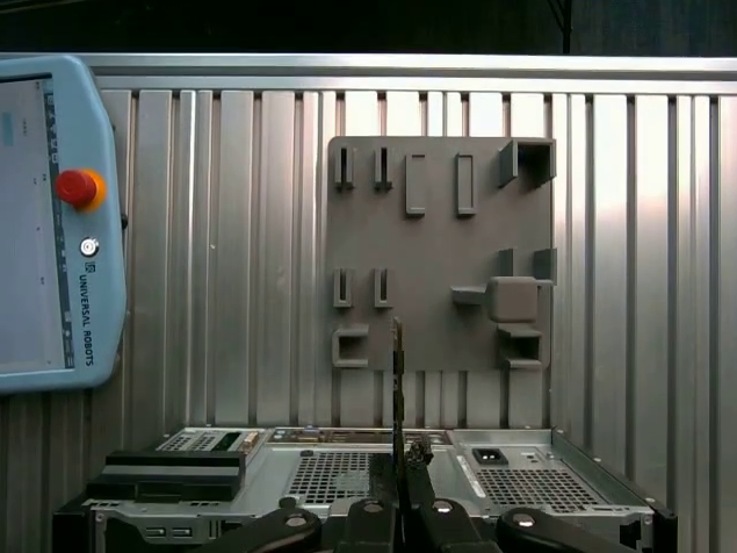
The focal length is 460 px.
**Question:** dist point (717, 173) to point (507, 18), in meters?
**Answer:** 1.050 meters

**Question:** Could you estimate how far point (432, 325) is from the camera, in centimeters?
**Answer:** 42.7 centimeters

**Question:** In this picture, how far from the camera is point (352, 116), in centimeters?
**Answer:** 43.8 centimeters

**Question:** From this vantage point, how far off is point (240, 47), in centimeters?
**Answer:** 127.6 centimeters

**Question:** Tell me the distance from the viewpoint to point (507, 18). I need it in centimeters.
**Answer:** 128.1 centimeters

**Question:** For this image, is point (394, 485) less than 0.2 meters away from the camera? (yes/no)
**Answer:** Yes

